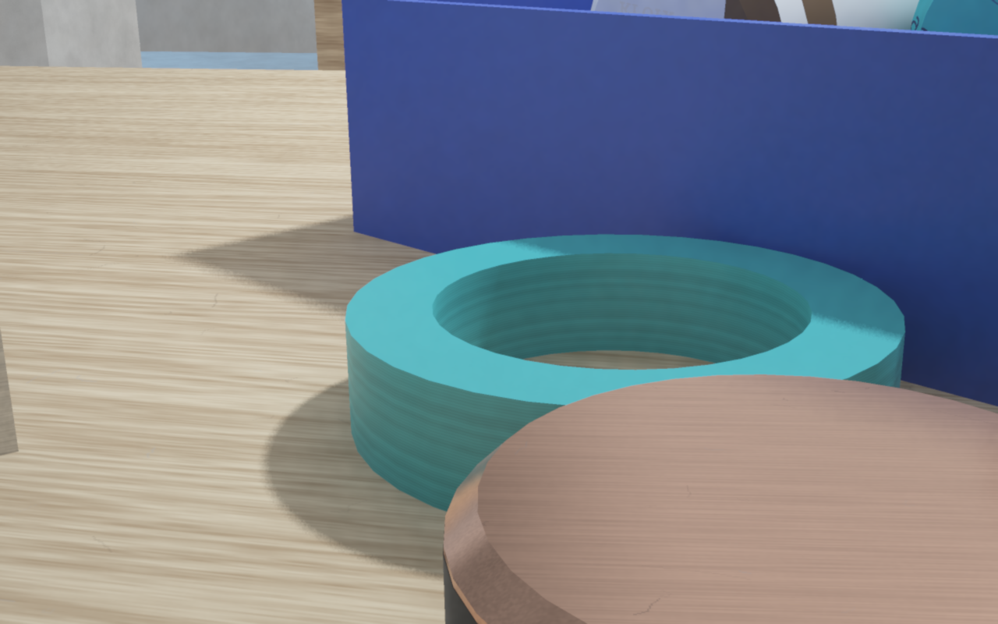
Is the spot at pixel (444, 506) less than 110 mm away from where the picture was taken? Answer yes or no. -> No
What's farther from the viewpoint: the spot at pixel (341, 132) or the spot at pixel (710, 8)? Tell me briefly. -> The spot at pixel (341, 132) is more distant.
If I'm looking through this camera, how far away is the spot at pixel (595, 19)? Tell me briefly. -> About 311 mm.
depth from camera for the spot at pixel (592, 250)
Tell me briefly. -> That's 287 mm.
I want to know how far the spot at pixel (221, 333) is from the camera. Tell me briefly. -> 309 mm, roughly.
